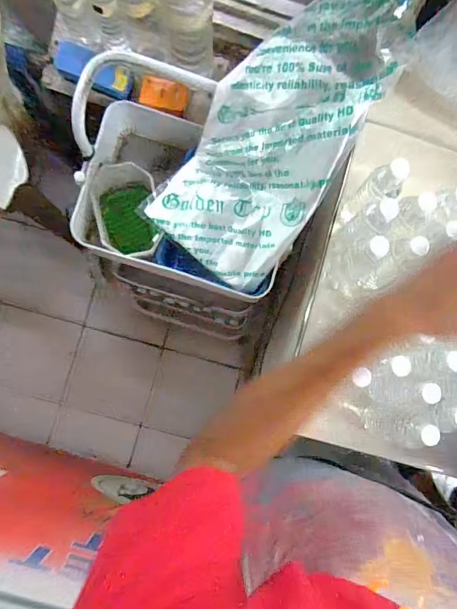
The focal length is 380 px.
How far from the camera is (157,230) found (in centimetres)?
78.2

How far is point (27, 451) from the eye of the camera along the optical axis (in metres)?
1.146

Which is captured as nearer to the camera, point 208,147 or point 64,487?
point 208,147

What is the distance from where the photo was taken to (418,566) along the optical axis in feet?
1.030

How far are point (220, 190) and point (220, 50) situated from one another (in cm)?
38.2

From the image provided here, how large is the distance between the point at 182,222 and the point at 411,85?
48.6 cm

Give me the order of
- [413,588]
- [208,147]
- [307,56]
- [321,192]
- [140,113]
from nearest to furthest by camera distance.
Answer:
[413,588]
[307,56]
[321,192]
[208,147]
[140,113]

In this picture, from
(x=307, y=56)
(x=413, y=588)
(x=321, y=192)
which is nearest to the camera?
(x=413, y=588)

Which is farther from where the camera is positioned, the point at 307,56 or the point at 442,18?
the point at 442,18

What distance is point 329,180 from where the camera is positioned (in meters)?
0.651

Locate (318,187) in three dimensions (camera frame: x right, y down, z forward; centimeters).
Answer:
(15.2, -18.9, 65.1)

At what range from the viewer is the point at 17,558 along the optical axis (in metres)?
0.635

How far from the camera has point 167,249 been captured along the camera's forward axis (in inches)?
31.26

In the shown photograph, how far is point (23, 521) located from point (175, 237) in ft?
2.155

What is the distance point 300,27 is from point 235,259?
372 mm

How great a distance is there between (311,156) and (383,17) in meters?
0.187

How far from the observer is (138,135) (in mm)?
890

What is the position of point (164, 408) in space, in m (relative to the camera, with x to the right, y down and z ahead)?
(-0.245, 0.413, 1.454)

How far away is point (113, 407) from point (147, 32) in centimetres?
125.4

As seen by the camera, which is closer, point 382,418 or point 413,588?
point 413,588

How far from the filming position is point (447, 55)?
68.2 cm

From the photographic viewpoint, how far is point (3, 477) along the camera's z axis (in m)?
0.921

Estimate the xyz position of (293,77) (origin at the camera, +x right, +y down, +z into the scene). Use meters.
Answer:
(0.098, -0.329, 0.603)
